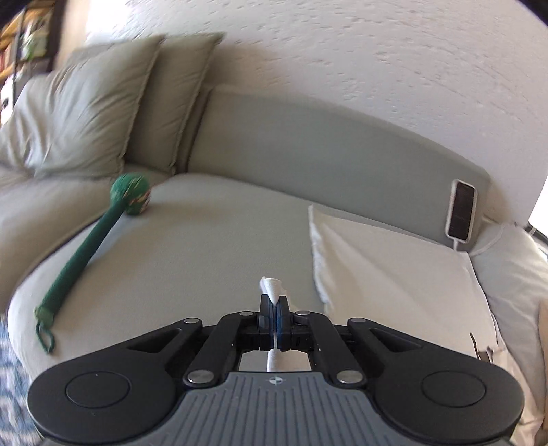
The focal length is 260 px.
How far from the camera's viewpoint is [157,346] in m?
0.077

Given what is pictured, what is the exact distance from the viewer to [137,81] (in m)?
0.509

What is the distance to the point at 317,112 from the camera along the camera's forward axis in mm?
611

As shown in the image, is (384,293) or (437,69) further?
(437,69)

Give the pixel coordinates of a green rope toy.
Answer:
(92, 250)

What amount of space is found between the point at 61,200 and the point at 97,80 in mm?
373

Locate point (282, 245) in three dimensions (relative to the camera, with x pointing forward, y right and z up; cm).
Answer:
(43.9, 0.8, -0.7)

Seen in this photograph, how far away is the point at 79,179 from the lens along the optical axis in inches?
19.57

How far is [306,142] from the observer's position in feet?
2.059

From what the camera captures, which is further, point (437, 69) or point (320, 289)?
point (437, 69)

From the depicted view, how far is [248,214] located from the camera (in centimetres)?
50.2

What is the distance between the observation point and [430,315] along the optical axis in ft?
1.172

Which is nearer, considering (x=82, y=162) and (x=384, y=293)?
(x=384, y=293)

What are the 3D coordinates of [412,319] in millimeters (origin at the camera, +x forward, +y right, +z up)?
(343, 209, -121)

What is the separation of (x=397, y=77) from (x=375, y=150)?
0.866ft

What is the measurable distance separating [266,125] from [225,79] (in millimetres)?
277

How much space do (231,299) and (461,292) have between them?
1.511 ft

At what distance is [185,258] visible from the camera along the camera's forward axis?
14.17 inches
